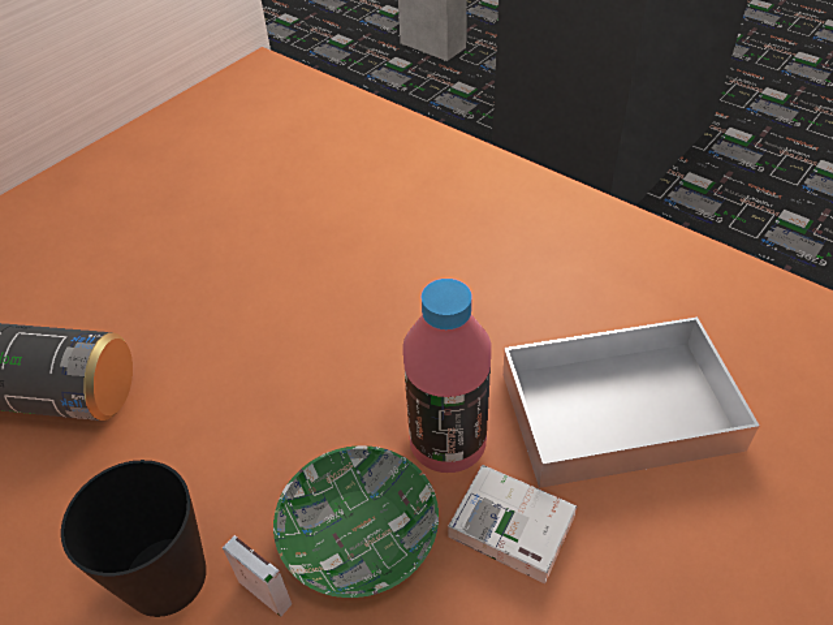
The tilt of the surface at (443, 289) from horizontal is 0 deg.
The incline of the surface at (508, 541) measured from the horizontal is 0 deg.
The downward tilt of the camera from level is 48 deg.
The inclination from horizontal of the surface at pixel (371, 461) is 47 deg.
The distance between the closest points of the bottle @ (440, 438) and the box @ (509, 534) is 11 millimetres.
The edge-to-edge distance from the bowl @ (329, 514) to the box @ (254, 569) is 8 millimetres.
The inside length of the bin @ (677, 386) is 149 millimetres.
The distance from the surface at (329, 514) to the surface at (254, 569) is 81 millimetres.
